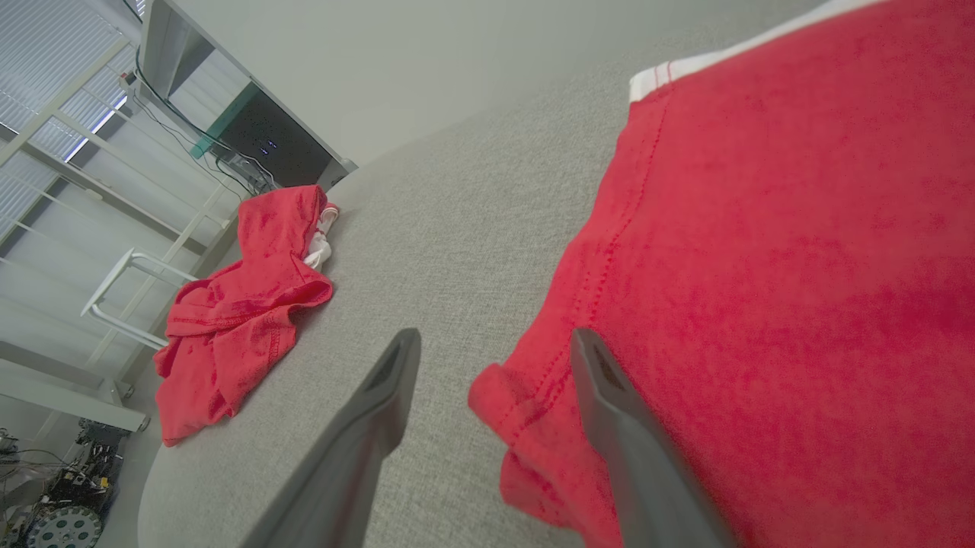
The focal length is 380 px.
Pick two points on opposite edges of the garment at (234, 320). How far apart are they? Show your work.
Actual size ≈ 24.0 cm
Opposite edges: (161, 424), (324, 196)
Size in pixels = √((324 - 161)² + (424 - 196)²) = 280 px
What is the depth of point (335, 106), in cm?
82.7
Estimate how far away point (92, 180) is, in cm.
186.6
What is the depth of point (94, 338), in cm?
193.0
